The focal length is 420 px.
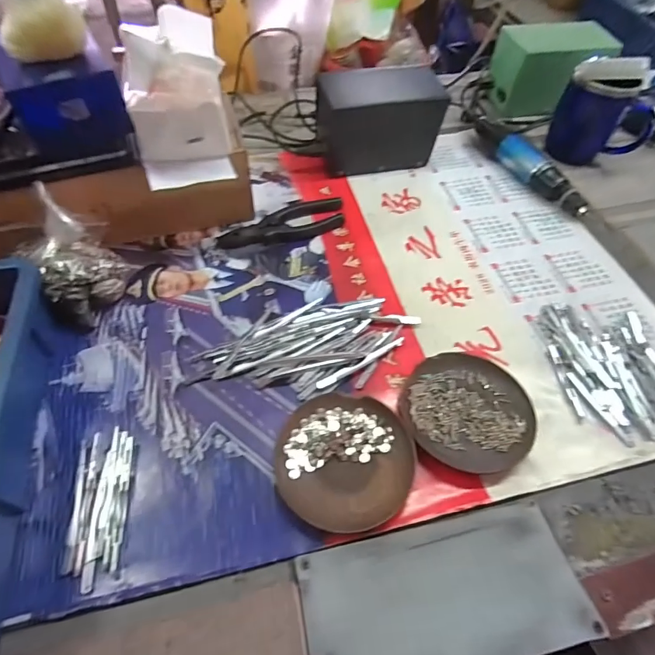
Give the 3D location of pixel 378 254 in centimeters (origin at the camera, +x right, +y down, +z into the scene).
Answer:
(6.3, -9.0, 52.1)

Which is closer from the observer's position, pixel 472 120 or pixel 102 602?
pixel 102 602

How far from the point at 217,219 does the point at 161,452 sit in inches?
12.53

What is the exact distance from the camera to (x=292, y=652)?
0.262 m

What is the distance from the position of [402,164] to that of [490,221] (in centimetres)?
15.3

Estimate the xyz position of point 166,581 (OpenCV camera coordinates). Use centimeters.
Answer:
(-11.6, 18.3, 30.6)

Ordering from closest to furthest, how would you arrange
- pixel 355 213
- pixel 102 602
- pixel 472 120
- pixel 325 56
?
1. pixel 102 602
2. pixel 355 213
3. pixel 472 120
4. pixel 325 56

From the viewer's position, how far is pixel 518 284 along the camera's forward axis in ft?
1.635

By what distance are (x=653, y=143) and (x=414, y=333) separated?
563 mm

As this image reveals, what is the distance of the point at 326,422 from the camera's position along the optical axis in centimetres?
37.3

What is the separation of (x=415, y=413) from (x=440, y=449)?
37 mm

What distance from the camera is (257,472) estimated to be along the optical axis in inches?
14.11

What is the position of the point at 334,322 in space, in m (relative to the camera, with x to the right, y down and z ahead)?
(0.007, -0.005, 0.438)

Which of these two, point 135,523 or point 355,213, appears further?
point 355,213

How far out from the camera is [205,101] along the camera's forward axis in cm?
41.0

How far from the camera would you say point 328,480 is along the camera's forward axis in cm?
34.7

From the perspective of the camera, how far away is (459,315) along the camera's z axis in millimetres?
466

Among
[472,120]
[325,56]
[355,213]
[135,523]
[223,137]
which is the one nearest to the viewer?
[135,523]

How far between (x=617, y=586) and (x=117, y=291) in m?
0.512

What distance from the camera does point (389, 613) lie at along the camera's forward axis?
0.974ft

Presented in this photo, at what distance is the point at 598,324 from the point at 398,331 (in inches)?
8.69

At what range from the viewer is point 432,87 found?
0.560m

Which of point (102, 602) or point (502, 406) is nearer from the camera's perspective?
point (102, 602)
